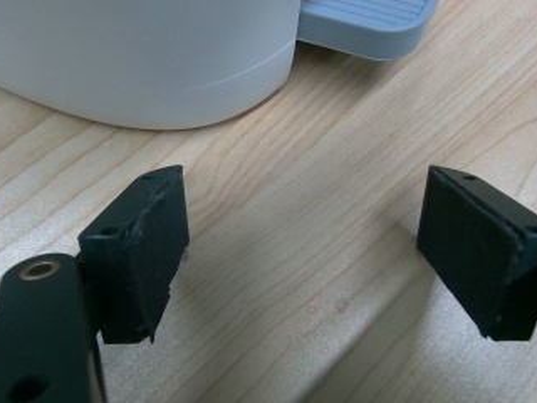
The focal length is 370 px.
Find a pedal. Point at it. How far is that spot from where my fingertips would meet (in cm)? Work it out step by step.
Where the fingertips would meet: at (296, 185), depth ≈ 10.8 cm
Pedal: at (364, 26), depth ≈ 10.3 cm
Forward = object depth - fingertip depth = 10.3 - 10.8 = -0.5 cm
Right of the fingertips ≈ 1.9 cm
Down from the fingertips ≈ -4.5 cm
Straight-line distance = √(forward² + right² + down²) = √((-0.5)² + 1.9² + (-4.5)²) = 4.9 cm
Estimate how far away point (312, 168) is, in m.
0.117
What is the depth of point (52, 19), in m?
0.083
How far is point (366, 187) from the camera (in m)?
0.115
